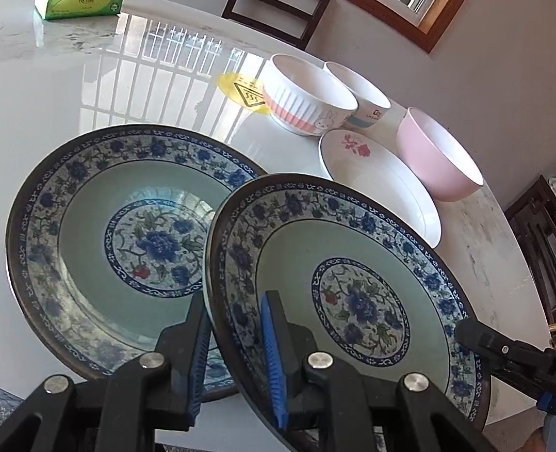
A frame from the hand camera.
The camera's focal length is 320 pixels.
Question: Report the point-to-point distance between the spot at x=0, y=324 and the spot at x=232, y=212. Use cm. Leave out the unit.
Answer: 14.1

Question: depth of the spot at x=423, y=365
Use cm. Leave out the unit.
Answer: 16.5

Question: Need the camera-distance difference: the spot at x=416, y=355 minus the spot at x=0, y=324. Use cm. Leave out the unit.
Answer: 5.6

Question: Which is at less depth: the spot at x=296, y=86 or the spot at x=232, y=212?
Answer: spot at x=232, y=212

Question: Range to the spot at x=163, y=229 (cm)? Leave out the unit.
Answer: 19.3

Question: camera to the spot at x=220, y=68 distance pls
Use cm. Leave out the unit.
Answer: 38.8

